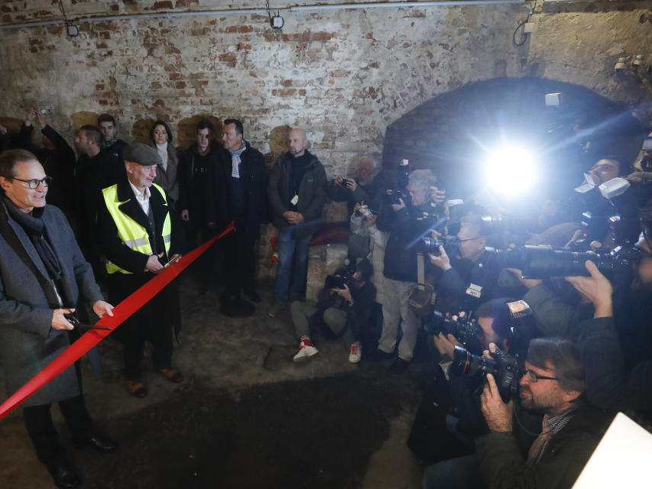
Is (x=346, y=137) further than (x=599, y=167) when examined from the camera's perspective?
Yes

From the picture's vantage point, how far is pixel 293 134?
4.18 metres

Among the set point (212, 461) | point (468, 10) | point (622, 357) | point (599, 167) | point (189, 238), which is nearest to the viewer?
point (622, 357)

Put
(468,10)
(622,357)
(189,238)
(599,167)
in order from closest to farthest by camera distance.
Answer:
(622,357) → (599,167) → (468,10) → (189,238)

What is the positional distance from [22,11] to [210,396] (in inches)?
203

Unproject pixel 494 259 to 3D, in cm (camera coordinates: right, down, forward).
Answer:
(108, 10, 240)

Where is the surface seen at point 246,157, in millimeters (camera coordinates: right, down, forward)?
(-925, -1014, 4260)

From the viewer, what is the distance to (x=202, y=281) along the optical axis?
196 inches

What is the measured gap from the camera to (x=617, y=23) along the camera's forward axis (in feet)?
12.4

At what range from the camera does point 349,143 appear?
4.61 meters

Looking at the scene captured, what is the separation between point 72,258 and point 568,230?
3824 millimetres

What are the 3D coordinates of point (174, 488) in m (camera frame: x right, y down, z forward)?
(-1.02, 1.65, 2.46)

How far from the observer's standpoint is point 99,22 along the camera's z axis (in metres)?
4.38

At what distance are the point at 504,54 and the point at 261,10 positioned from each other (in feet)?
8.95

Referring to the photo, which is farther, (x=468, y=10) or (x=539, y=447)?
(x=468, y=10)

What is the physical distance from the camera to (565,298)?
7.54 ft

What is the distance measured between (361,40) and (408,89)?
2.49 feet

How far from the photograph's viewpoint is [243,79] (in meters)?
4.48

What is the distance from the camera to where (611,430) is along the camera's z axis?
0.94 m

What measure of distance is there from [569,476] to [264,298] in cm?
377

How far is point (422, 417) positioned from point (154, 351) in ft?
7.85

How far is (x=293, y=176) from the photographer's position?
4.37 meters

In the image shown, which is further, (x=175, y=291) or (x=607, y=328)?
(x=175, y=291)
